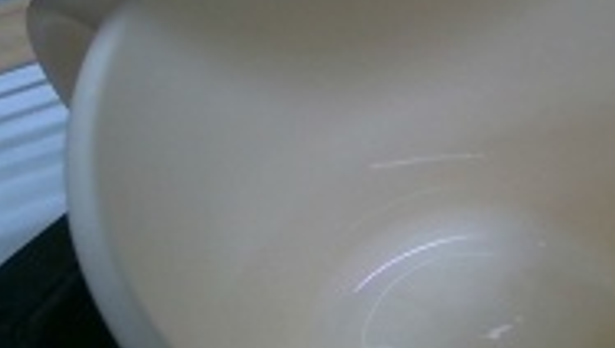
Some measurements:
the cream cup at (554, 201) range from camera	11.7 centimeters
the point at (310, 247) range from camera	11.1 centimeters
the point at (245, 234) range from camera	9.7 centimeters
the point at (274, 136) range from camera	9.7 centimeters
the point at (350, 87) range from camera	10.1 centimeters
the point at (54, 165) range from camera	18.6 centimeters
